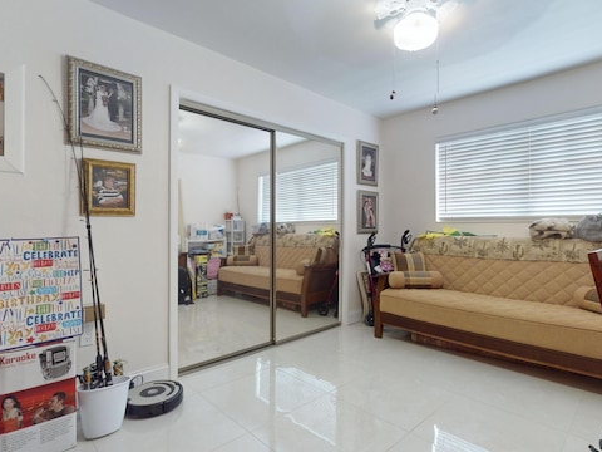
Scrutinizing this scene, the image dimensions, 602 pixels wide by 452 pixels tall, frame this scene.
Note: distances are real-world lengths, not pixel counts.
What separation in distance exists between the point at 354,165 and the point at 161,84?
2319 millimetres

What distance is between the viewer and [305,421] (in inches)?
79.6

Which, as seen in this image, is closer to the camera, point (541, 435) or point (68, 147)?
point (541, 435)

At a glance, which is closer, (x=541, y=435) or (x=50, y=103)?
(x=541, y=435)

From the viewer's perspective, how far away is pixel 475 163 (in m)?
3.69

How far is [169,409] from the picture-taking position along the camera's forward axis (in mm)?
2159

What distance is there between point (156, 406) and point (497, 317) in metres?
2.58

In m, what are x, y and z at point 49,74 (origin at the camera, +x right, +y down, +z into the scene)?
(-1.52, -0.92, 2.14)

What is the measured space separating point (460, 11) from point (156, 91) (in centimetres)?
223

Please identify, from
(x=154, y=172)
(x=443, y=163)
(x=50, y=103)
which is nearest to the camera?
(x=50, y=103)

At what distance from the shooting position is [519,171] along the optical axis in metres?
3.37

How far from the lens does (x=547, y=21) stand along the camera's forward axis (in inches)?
88.8

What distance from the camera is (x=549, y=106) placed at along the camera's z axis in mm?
3097

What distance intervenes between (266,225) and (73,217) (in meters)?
1.72

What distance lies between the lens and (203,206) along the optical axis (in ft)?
10.6

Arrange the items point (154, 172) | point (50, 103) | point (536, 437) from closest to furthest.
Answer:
point (536, 437), point (50, 103), point (154, 172)

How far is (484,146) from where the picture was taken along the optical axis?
11.9 ft

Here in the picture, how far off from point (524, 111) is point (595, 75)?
1.93ft

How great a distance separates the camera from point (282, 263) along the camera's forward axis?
3.63m

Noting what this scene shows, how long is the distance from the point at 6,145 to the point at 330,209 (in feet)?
9.44

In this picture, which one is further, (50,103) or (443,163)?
(443,163)

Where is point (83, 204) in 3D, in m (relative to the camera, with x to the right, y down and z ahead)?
(-1.38, -0.14, 2.24)

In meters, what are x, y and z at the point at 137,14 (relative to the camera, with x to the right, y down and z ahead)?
(-1.12, -1.46, 2.39)
